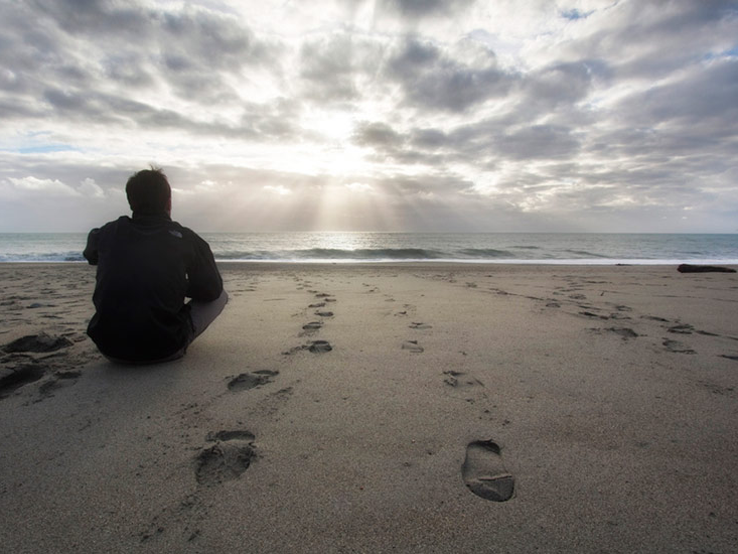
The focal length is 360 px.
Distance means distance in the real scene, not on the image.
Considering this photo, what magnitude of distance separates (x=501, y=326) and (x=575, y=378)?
4.26ft

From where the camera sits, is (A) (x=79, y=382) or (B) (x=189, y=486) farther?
(A) (x=79, y=382)

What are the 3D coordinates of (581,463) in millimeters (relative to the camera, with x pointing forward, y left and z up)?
(1549, -907, -800)

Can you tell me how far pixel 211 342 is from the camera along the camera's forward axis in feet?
10.5

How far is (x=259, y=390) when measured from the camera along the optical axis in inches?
89.2

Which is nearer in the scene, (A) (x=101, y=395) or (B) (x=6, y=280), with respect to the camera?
(A) (x=101, y=395)

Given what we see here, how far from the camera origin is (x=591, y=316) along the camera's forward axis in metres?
4.13

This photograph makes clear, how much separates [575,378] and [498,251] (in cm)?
2196

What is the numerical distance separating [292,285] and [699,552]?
638cm

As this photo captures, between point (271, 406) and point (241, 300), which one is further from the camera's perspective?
point (241, 300)

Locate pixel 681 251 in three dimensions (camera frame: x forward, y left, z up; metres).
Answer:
(28.17, -24.21, 1.96)

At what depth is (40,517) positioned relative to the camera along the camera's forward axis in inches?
50.0

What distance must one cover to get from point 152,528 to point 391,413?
3.73ft

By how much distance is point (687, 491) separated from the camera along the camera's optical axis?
1393mm

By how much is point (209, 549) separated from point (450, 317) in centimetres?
333

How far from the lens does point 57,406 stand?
205 cm

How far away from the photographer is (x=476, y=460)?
1585mm

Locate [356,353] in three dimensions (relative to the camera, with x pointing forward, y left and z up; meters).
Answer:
(2.92, 0.10, -0.62)

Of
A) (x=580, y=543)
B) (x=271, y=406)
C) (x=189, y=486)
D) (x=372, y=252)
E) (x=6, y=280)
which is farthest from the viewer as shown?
(x=372, y=252)

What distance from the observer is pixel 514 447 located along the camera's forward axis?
1.66 metres

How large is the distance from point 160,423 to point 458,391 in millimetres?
1666

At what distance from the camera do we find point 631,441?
1.70 m

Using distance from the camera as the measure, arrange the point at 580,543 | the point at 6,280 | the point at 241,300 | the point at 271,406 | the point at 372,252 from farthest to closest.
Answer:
the point at 372,252 > the point at 6,280 > the point at 241,300 > the point at 271,406 > the point at 580,543
